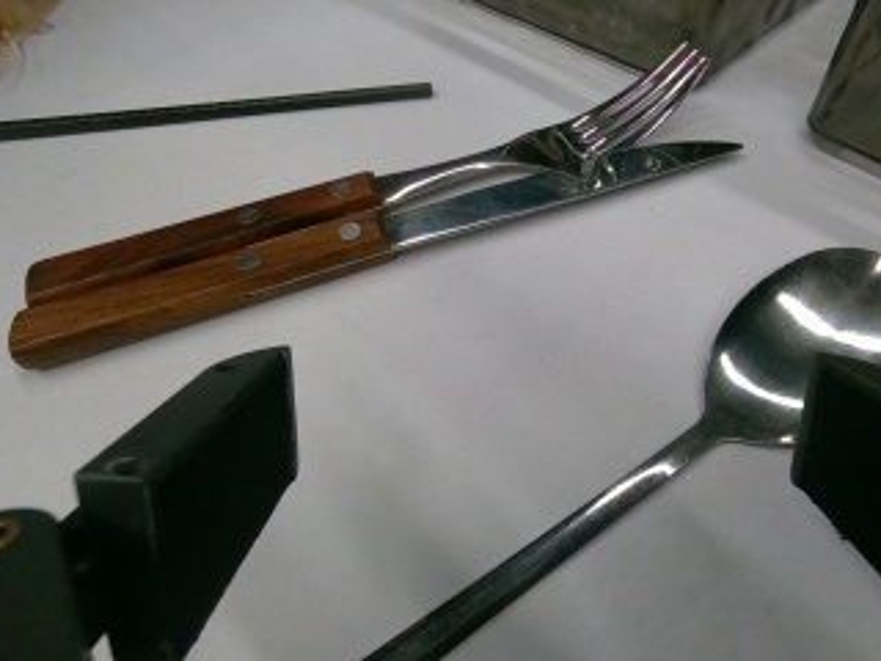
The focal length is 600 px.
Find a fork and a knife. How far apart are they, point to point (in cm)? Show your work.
Fork: pixel (563, 147), depth ≈ 18.1 cm
Knife: pixel (70, 326), depth ≈ 14.7 cm
Gap across the image ≈ 13.8 cm
Depth gap = 18.1 - 14.7 = 3.4 cm
Straight-line distance = √(gap across the image² + depth gap²) = √(13.8² + 3.4²) = 14.2 cm
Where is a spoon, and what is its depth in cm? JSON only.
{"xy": [843, 304], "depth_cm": 12.3}
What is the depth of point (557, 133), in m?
0.185
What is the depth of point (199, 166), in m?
0.197
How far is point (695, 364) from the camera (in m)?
0.137
